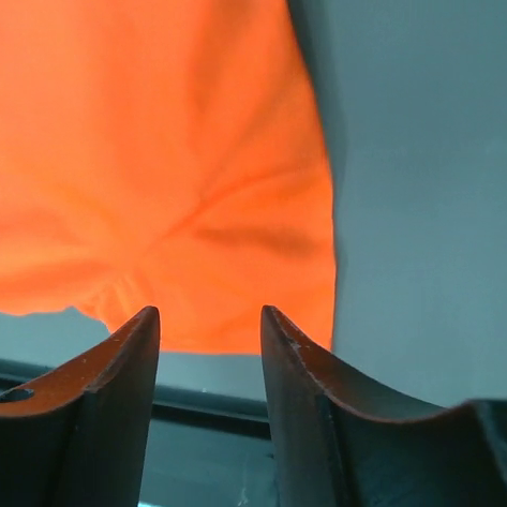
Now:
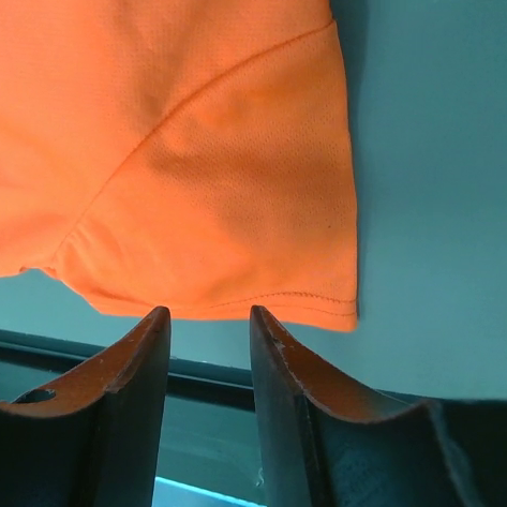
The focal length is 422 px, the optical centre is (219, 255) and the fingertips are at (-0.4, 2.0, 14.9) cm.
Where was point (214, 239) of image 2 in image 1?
[231, 291]
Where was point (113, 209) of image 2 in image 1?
[154, 264]
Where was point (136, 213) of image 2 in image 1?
[173, 268]
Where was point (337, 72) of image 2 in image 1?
[327, 185]
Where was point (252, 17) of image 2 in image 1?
[276, 149]
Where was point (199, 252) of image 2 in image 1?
[218, 299]
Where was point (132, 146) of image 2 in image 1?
[180, 219]
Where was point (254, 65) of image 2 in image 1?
[274, 177]
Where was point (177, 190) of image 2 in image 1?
[208, 253]
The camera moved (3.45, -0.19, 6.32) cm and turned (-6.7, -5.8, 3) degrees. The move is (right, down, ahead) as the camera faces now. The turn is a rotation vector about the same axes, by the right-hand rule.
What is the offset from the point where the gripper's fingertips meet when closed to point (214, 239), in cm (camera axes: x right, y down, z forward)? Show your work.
Match in image 1: (231, 291)
Lens distortion: small
With the camera's turn undone = (231, 291) rotated by (6.7, 5.8, -3) degrees = (275, 240)
Parallax in x = 275 - 214 = 61 px
Pixels from centre = 275 - 219 = 56 px
Depth = (focal length * move right - pixels from centre * move ahead) / parallax = (422 * 3.45 - 56 * 6.32) / 61 = (1455.9 - 353.92) / 61 = 1101.98 / 61 = 18.1 cm
Right of the camera = (x - centre x) * depth / focal length = (214 - 219) * 18.1 / 422 = -0.2 cm
Down from the camera = (y - centre y) * depth / focal length = (239 - 255) * 18.1 / 422 = -0.7 cm
Offset = (right, down, depth) - fingertips = (-0.2, -0.7, 18.1) - (-0.4, 2.0, 14.9) = (0.2, -2.7, 3.2) cm
Between the fingers? no
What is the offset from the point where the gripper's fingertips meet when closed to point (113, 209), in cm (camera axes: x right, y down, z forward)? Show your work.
Match in image 1: (154, 264)
Lens distortion: small
With the camera's turn undone = (154, 264) rotated by (6.7, 5.8, -3) degrees = (196, 217)
Parallax in x = 196 - 113 = 83 px
Pixels from centre = 196 - 219 = -23 px
Depth = (focal length * move right - pixels from centre * move ahead) / parallax = (422 * 3.45 - (-23) * 6.32) / 83 = (1455.9 - (-145.36)) / 83 = 1601.26 / 83 = 19.3 cm
Right of the camera = (x - centre x) * depth / focal length = (113 - 219) * 19.3 / 422 = -4.8 cm
Down from the camera = (y - centre y) * depth / focal length = (209 - 255) * 19.3 / 422 = -2.1 cm
Offset = (right, down, depth) - fingertips = (-4.8, -2.1, 19.3) - (-0.4, 2.0, 14.9) = (-4.4, -4.1, 4.4) cm
Between the fingers? no
